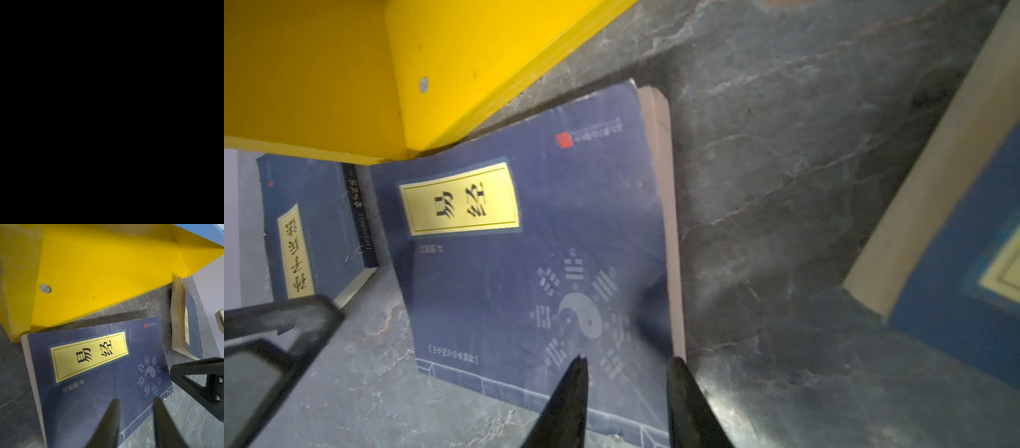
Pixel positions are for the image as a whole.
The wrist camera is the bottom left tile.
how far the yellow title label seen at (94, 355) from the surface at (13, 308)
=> 8.7 centimetres
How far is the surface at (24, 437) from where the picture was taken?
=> 11.9 centimetres
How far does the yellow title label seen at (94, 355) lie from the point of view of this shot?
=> 14.7 centimetres
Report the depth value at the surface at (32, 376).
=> 11.8 centimetres
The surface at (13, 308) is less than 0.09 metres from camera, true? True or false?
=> true
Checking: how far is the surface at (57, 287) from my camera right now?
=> 15.0 centimetres
